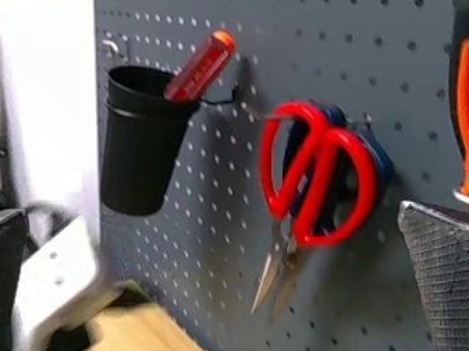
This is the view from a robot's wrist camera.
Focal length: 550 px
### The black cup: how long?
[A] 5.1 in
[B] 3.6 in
A

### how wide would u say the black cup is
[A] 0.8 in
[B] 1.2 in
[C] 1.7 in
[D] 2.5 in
D

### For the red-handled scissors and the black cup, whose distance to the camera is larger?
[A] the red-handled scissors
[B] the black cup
B

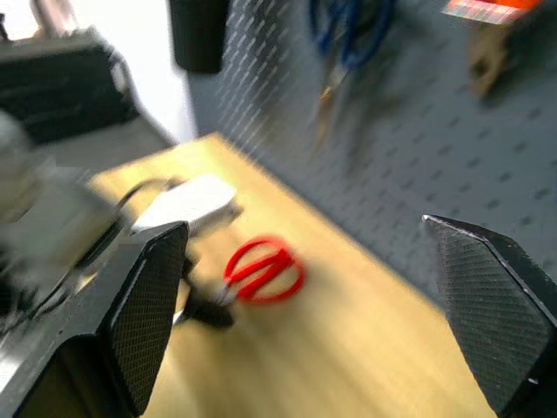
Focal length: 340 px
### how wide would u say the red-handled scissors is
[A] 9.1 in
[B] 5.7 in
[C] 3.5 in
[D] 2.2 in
C

